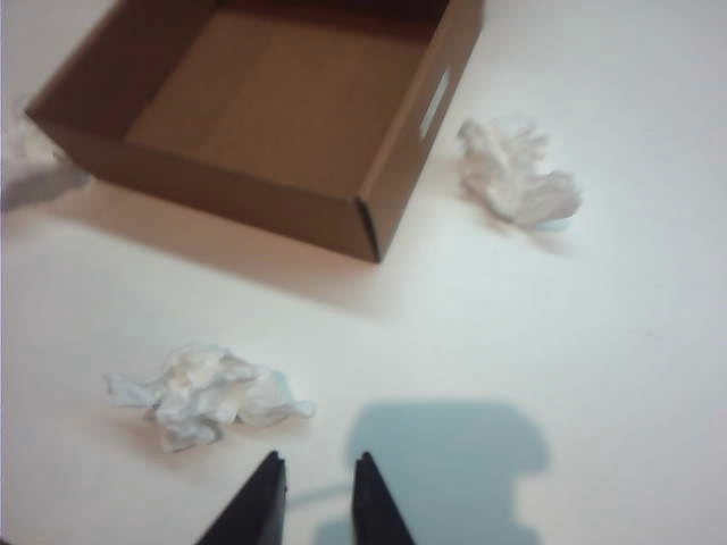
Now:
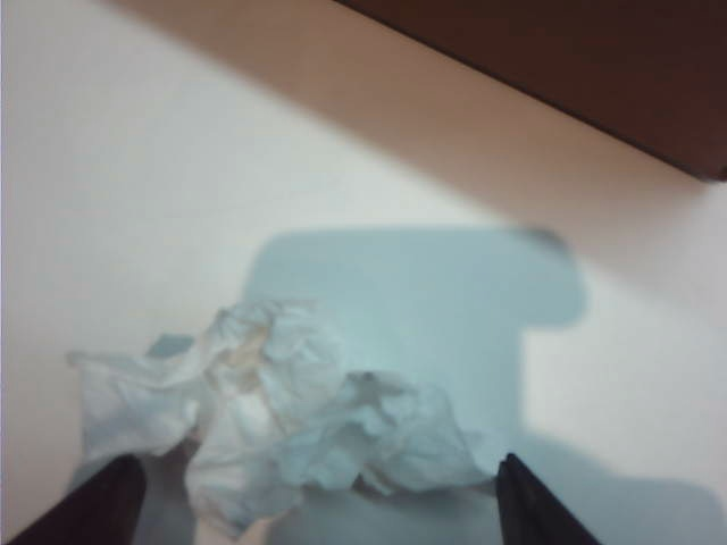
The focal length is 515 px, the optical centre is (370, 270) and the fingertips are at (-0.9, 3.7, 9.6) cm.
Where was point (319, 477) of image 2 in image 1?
[217, 415]
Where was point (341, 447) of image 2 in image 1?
[227, 402]
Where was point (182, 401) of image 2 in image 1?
[154, 391]
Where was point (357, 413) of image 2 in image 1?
[224, 375]
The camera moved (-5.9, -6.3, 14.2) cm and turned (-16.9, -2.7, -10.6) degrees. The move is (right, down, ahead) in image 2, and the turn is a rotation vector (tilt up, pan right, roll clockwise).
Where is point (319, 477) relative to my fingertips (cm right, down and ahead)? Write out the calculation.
Match in image 1: (217, 415)
Lens distortion: small
Corrected for the turn = (217, 415) rotated by (16.9, 2.7, 10.6) degrees = (238, 233)
Disparity in y = 233 - 477 = -244 px
Pixels from centre = 233 - 270 = -37 px
Depth = (focal length · move down - pixels from centre · move ahead) / disparity = (515 · (-6.3) - (-37) · 14.2) / (-244) = (-3244.5 - (-525.4)) / (-244) = -2719.1 / (-244) = 11.1 cm
Right of the camera = (x - centre x) · depth / focal length = (319 - 370) · 11.1 / 515 = -1.1 cm
Down from the camera = (y - centre y) · depth / focal length = (477 - 270) · 11.1 / 515 = 4.5 cm
Offset = (right, down, depth) - fingertips = (-1.1, 4.5, 11.1) - (-0.9, 3.7, 9.6) = (-0.2, 0.8, 1.5) cm
Would closing now pinch that exact spot? maybe
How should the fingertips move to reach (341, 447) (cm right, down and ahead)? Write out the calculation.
Match in image 1: (227, 402)
Lens distortion: small
Corrected for the turn = (227, 402) rotated by (16.9, 2.7, 10.6) degrees = (249, 222)
Disparity in y = 222 - 447 = -225 px
Pixels from centre = 222 - 270 = -48 px
Depth = (focal length · move down - pixels from centre · move ahead) / disparity = (515 · (-6.3) - (-48) · 14.2) / (-225) = (-3244.5 - (-681.6)) / (-225) = -2562.9 / (-225) = 11.4 cm
Right of the camera = (x - centre x) · depth / focal length = (341 - 370) · 11.4 / 515 = -0.6 cm
Down from the camera = (y - centre y) · depth / focal length = (447 - 270) · 11.4 / 515 = 3.9 cm
Offset = (right, down, depth) - fingertips = (-0.6, 3.9, 11.4) - (-0.9, 3.7, 9.6) = (0.3, 0.2, 1.8) cm
Would closing now pinch that exact spot? maybe
